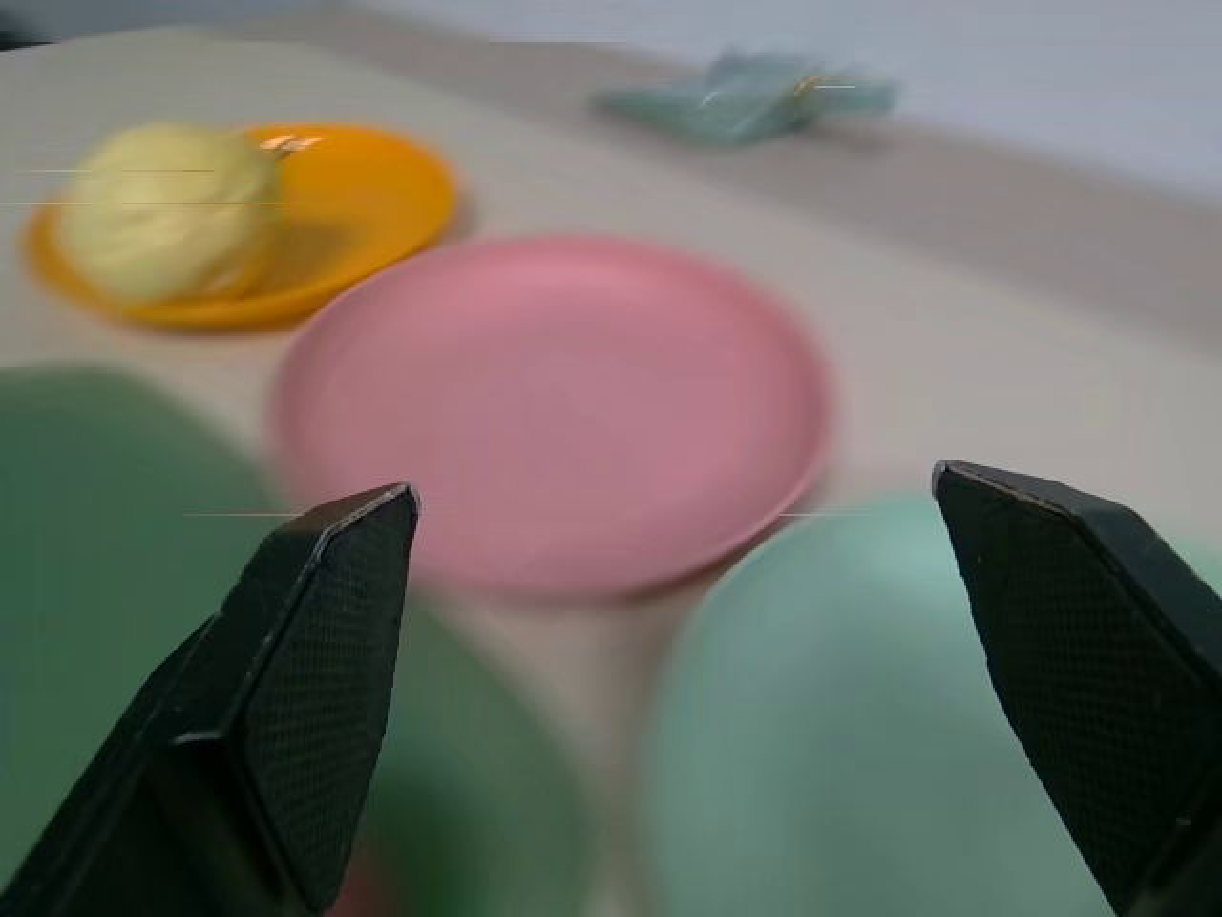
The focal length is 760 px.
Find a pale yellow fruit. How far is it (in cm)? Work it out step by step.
Position in the image: (167, 214)
Endpoints: (168, 125), (168, 300)
Span in pixels = 300 − 125 = 175 px
True span ≈ 6.8 cm
Depth = focal length × true span / span in pixels = 760 × 6.8 / 175 = 29.5 cm
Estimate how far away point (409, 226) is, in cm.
37.0
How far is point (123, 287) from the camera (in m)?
0.290
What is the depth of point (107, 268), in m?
0.285
